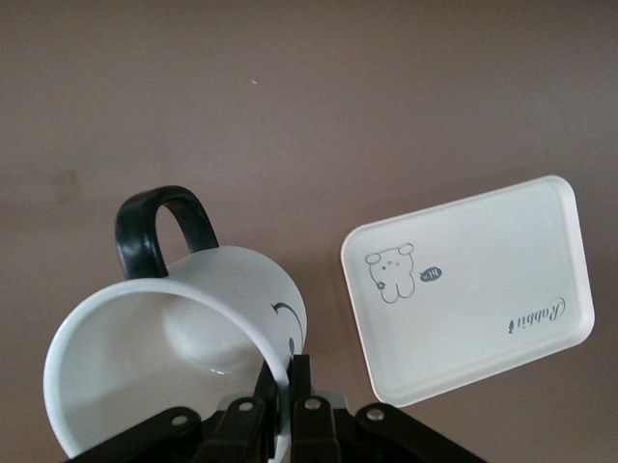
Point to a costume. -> I can't see the costume here.
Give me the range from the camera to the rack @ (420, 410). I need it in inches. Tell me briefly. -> I can't see the rack here.
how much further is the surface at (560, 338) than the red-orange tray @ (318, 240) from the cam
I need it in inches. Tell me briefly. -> I don't see the red-orange tray anywhere in the frame.
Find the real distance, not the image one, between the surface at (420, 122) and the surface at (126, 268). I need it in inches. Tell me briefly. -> The distance separating the surface at (420, 122) and the surface at (126, 268) is roughly 15.0 inches.
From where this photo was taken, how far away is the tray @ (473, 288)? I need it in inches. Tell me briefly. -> In this image, the depth of the tray @ (473, 288) is roughly 17.8 inches.
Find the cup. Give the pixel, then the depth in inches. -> (193, 347), 8.5 inches
